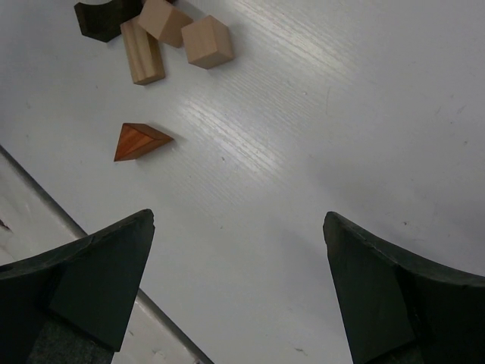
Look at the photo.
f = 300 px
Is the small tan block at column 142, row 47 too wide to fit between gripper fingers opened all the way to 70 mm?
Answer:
No.
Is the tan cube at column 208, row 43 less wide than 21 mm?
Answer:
No.
